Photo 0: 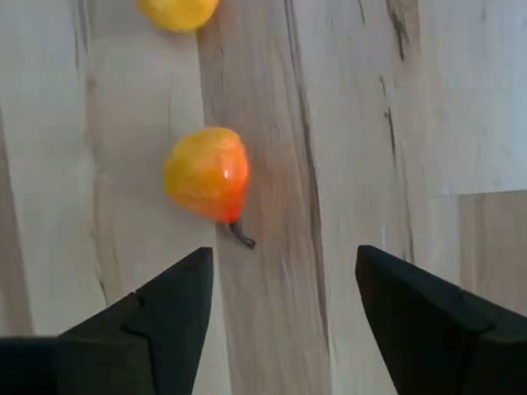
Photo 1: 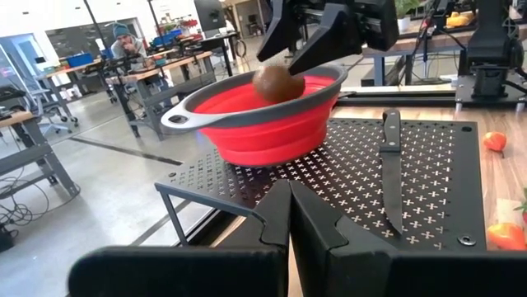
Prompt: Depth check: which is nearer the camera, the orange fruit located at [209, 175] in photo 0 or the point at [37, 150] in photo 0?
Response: the orange fruit located at [209, 175] in photo 0

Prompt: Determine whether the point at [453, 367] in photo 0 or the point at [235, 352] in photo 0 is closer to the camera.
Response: the point at [453, 367] in photo 0

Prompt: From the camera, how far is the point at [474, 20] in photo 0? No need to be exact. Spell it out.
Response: one hundred thirty-seven millimetres

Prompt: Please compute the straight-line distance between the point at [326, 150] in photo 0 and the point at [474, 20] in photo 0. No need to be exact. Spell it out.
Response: seventy-five millimetres

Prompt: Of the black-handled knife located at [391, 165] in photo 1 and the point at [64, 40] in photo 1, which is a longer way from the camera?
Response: the point at [64, 40] in photo 1

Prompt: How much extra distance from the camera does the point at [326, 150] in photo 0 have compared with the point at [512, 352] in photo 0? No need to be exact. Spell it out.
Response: ninety-four millimetres

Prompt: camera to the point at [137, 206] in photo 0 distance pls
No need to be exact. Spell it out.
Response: one hundred fifty millimetres

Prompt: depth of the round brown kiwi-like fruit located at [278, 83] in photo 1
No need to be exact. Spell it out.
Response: two hundred ninety-five millimetres

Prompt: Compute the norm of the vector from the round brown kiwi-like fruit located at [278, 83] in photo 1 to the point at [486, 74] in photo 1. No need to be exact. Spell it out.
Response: five hundred ninety millimetres

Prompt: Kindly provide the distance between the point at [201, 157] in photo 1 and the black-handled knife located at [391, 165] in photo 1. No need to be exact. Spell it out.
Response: two hundred thirty-six millimetres

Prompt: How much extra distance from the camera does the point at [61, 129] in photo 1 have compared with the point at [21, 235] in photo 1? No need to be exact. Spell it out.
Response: two thousand seven hundred forty-seven millimetres

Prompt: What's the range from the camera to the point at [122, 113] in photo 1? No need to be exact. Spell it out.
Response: four thousand nine hundred twenty-three millimetres

